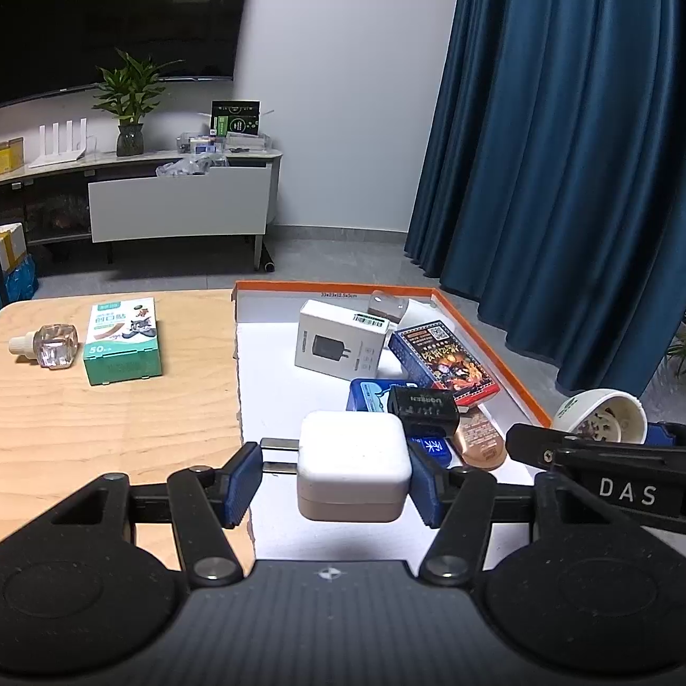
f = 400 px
Q: What's the as-the-crow-flies distance from the white charger box at (342, 338) to the blue case at (371, 396), in centimetres? Reply in plain English.
A: 6.3 centimeters or so.
Q: What's the as-the-crow-flies distance from the white square charger at (354, 465) to the black adapter at (422, 409), in centimetres? Reply in plain English.
A: 13.6 centimeters or so.
Q: What's the as-the-crow-flies distance from the orange-rimmed white tray at (282, 380) to the printed card box at (442, 359), in centimetres? Reply in plain English.
A: 13.6 centimeters or so.
Q: What's the as-the-crow-flies distance from the green box at (123, 341) to the wooden table at (44, 422), in centimetres? Reply in plain English.
A: 10.0 centimeters or so.
Q: Give me the depth of the white square charger at (354, 465). Give it in centimetres. Reply in plain English.
A: Estimated at 12.7 centimeters.
Q: Would a 7 centimeters slot accommodate the white square charger at (354, 465) widthwise? Yes or no?
A: Yes.
